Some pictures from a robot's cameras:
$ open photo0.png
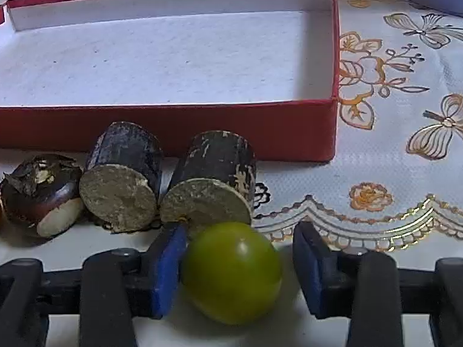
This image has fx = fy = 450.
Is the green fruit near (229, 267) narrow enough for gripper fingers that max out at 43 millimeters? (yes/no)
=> Yes.
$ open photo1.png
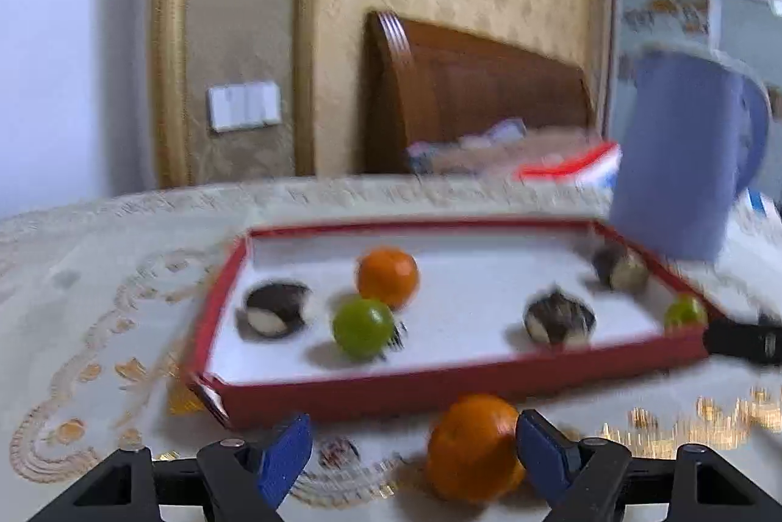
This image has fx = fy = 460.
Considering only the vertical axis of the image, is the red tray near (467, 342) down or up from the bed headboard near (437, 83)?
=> Down.
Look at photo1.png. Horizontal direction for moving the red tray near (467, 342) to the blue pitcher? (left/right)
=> Right.
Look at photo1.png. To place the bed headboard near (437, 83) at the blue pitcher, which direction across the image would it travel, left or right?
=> Right.
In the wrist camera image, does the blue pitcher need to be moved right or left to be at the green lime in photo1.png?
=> Left.
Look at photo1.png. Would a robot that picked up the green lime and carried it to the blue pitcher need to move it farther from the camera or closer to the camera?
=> Farther.
